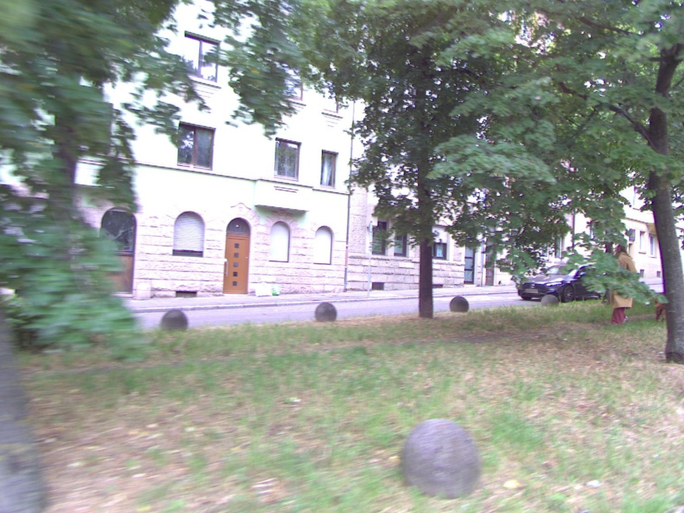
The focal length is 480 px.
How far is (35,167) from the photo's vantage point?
2.25 m

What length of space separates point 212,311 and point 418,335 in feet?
26.0

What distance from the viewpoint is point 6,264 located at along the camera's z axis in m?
2.24

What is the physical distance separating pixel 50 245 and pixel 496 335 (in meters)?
7.17

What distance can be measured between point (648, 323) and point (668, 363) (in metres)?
3.54

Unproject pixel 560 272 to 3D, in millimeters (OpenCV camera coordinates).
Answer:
(2616, 178, 5875)

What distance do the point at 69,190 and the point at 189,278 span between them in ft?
51.2

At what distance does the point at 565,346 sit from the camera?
733 cm

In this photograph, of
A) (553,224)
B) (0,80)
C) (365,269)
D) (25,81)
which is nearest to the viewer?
(0,80)

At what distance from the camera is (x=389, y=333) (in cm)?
779

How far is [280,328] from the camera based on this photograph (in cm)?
837

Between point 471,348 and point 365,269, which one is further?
point 365,269

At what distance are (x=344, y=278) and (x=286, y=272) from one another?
290cm

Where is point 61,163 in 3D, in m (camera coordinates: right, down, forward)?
(-1.55, -0.49, 2.58)

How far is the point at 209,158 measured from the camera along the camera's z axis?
18.3 metres

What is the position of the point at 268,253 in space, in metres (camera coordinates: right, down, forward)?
(-3.04, -0.14, 19.69)

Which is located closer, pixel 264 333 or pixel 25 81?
pixel 25 81

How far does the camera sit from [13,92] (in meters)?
2.20

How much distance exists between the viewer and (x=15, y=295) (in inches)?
106

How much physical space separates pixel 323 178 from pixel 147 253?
8.27 metres

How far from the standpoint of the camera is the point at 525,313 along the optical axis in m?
11.0

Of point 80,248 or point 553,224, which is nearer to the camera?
point 80,248

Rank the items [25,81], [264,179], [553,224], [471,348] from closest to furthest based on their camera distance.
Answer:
1. [25,81]
2. [471,348]
3. [553,224]
4. [264,179]
